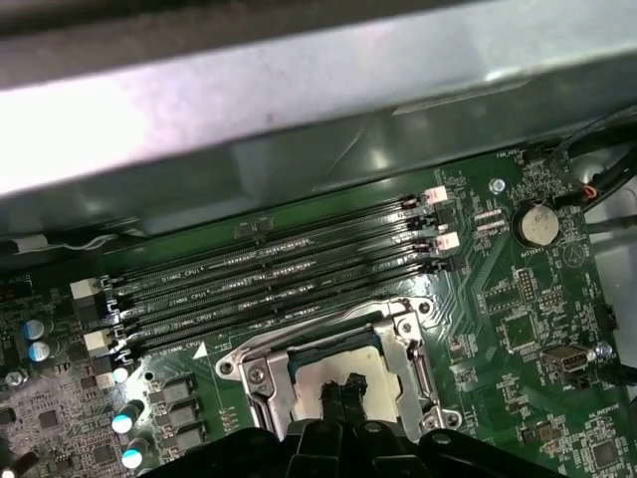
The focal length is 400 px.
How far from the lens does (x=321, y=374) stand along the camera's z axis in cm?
17.4

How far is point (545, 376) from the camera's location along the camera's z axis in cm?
19.8

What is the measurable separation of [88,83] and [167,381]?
0.553ft

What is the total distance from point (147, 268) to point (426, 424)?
0.15 metres

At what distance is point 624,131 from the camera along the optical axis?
8.82 inches

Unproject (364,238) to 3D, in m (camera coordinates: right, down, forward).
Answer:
(0.022, -0.003, 0.183)

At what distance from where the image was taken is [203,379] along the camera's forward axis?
6.85 inches

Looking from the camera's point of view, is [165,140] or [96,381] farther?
[96,381]

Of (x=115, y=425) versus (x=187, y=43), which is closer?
(x=187, y=43)

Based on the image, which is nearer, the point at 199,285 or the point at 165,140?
the point at 165,140

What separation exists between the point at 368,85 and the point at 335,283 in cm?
15.4

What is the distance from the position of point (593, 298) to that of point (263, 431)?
188mm

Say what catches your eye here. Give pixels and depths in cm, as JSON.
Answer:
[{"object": "shiny metal bracket", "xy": [261, 376], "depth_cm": 17.2}, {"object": "cpu", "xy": [333, 373], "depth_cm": 17.4}]

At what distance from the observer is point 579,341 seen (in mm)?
201

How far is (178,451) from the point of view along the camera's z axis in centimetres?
17.0

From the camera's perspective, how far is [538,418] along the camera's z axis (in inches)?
7.76

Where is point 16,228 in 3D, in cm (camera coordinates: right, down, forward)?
(-8.5, -0.4, 11.0)

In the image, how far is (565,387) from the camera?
0.655ft
